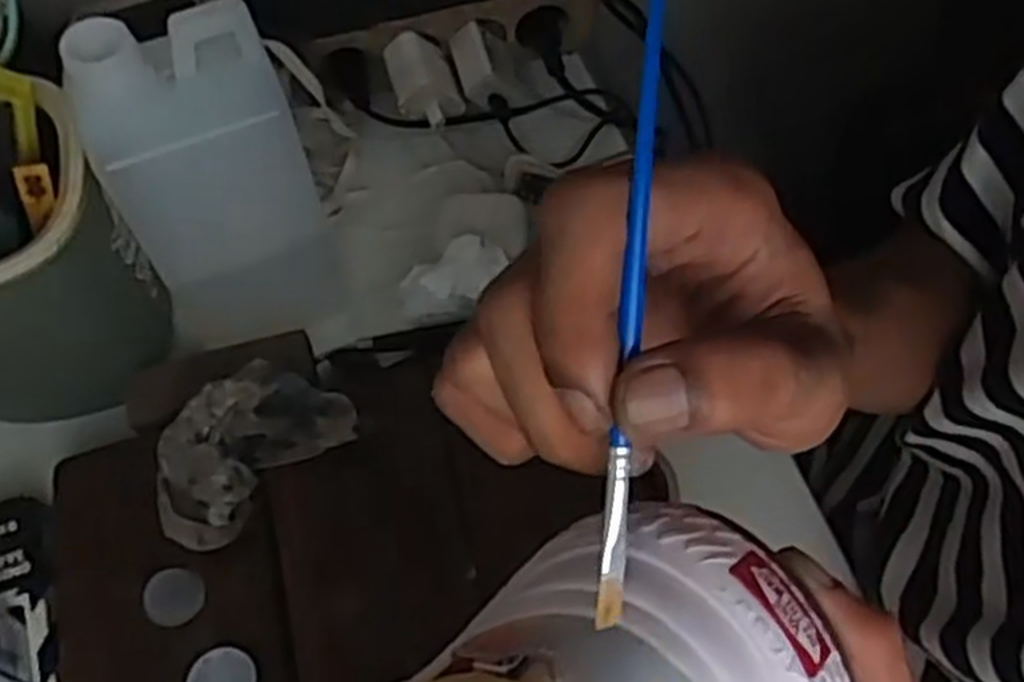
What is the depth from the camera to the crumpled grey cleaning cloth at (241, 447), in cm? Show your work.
Edges: (166, 537), (339, 393)
Real size across the line of sight ≈ 11.0 cm
Apparent size = √((339 − 166)² + (537 − 393)²) = 225 px
Focal length ≈ 980 px
Distance from the camera = focal length × real size ÷ apparent size = 980 × 11.0 ÷ 225 = 47.9 cm
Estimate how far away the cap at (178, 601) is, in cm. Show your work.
Edges: (142, 597), (206, 597)
Real size across the line of sight ≈ 3.0 cm
Apparent size = 206 − 142 = 64 px
Distance from the camera = focal length × real size ÷ apparent size = 980 × 3.0 ÷ 64 = 45.9 cm
